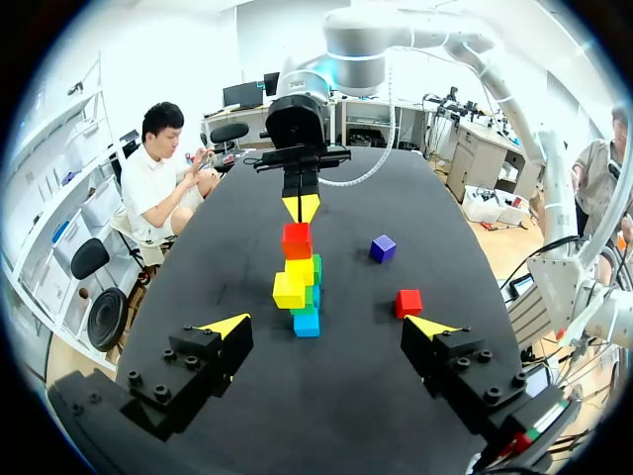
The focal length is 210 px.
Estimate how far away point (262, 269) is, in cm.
34.2
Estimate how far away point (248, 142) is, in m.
2.876
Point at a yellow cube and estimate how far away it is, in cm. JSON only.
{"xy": [289, 292], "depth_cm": 21.1}
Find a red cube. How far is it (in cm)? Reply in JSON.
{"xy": [295, 237], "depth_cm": 22.7}
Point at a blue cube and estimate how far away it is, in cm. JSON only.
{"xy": [307, 324], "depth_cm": 24.3}
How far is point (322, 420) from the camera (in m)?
0.178
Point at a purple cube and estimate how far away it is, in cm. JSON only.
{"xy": [383, 247], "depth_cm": 33.1}
